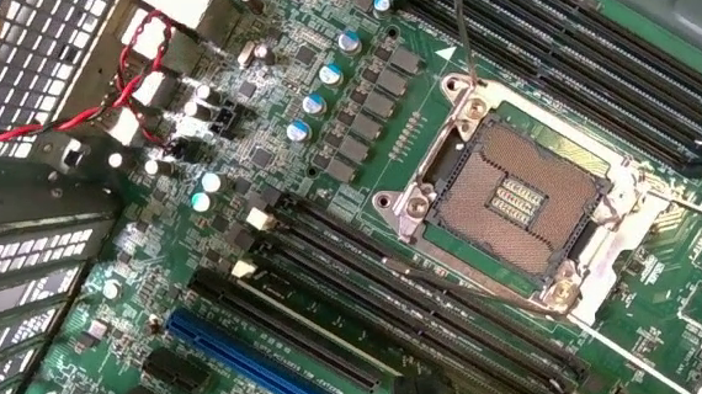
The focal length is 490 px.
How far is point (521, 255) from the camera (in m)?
0.20
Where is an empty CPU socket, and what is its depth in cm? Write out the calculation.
Position in the image: (515, 202)
Opposite edges: (455, 164), (577, 237)
Apparent size = √((577 − 455)² + (237 − 164)²) = 142 px
Actual size ≈ 5.9 cm
Distance = focal length × actual size ÷ apparent size = 490 × 5.9 ÷ 142 = 20.4 cm
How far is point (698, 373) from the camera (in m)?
0.20
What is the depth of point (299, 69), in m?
0.20
